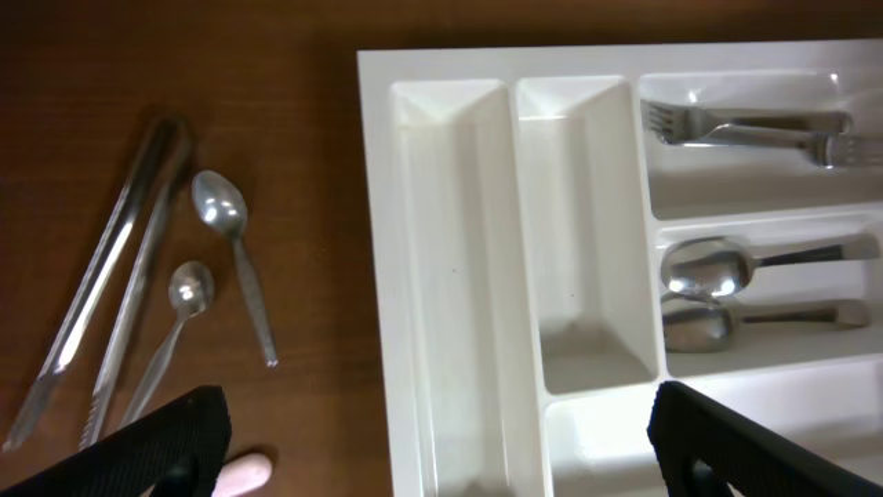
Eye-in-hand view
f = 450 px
range to the fork located at (682, 123) from gripper tips: 338 millimetres
